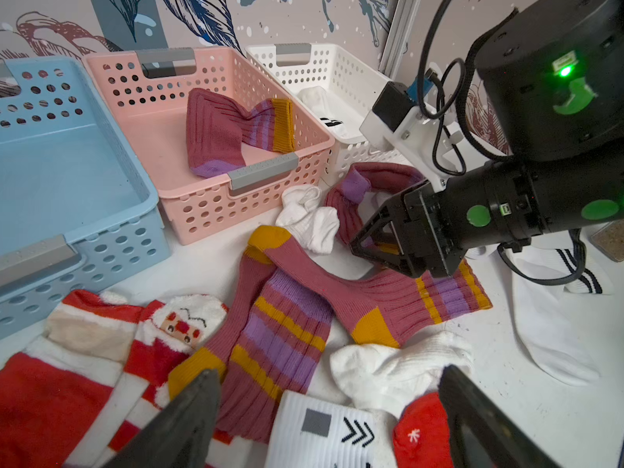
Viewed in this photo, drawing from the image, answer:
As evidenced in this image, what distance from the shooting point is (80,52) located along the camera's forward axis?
40.7 centimetres

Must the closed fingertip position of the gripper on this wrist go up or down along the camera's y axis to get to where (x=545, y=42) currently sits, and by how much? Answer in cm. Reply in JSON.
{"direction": "up", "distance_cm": 12.5}

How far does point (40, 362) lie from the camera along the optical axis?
0.690 ft

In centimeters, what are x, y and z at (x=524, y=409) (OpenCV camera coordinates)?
(20.6, 15.8, 24.5)

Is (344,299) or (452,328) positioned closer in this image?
(344,299)

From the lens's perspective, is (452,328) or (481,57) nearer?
(481,57)

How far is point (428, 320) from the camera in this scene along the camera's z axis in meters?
0.28

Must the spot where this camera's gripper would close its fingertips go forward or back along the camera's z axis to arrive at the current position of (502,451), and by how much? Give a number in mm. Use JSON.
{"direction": "back", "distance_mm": 35}

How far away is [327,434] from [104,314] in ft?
0.69

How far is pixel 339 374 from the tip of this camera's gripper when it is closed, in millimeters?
148

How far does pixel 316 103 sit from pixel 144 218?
0.38 meters

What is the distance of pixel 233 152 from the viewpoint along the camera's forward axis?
39.1 cm

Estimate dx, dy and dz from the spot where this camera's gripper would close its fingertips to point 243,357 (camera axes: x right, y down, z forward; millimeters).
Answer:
(-57, 41, 113)

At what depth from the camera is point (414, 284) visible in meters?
0.30

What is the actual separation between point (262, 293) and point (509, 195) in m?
0.21

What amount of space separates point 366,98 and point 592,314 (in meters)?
0.48

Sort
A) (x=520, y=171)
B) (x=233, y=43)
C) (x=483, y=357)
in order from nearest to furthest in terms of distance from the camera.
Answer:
(x=520, y=171) → (x=483, y=357) → (x=233, y=43)

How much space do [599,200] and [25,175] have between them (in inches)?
20.93

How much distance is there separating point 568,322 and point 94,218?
0.57m

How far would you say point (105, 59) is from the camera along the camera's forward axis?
14.53 inches

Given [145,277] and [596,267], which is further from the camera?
[596,267]

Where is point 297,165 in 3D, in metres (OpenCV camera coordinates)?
(-0.016, -0.074, 0.302)

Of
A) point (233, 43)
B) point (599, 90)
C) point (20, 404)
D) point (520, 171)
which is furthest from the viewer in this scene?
point (233, 43)

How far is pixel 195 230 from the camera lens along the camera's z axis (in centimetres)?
29.2

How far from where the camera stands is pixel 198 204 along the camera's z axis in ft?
0.87

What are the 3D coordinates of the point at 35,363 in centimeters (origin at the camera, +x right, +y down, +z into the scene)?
(-20.5, 9.0, 20.9)

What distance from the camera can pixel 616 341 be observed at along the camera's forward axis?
0.994 feet
